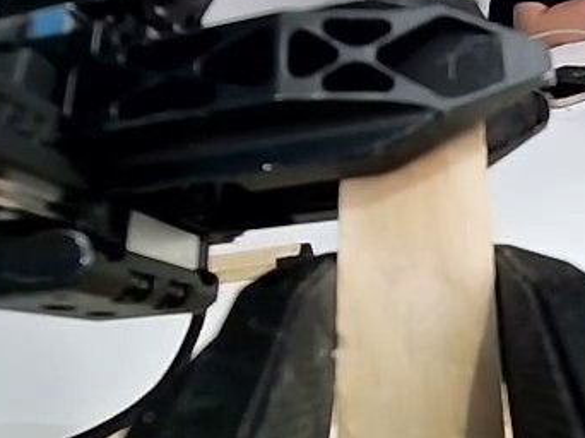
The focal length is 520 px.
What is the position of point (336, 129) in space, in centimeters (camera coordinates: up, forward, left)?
(1.5, 8.6, -0.7)

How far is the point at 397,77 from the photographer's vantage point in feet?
0.274

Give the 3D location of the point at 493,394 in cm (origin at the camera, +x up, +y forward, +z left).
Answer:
(-2.9, 8.0, -3.3)

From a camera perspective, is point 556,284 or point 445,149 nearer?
point 556,284

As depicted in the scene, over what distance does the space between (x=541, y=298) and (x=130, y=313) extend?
0.311 ft

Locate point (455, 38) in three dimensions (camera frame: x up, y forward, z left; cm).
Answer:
(3.1, 8.7, -2.8)

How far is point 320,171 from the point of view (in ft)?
0.294

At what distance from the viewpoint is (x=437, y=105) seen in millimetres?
82

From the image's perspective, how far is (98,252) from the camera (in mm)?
112

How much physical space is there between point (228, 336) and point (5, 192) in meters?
0.058

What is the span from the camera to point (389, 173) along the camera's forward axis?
90mm

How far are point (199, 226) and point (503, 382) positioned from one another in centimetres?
8.2

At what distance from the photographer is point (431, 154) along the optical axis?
89mm

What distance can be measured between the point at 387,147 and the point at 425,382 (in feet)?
0.129

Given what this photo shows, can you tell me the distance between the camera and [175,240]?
131 millimetres

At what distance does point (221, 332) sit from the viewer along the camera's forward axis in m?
0.072

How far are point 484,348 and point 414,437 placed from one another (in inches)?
0.73

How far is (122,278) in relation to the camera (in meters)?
0.117
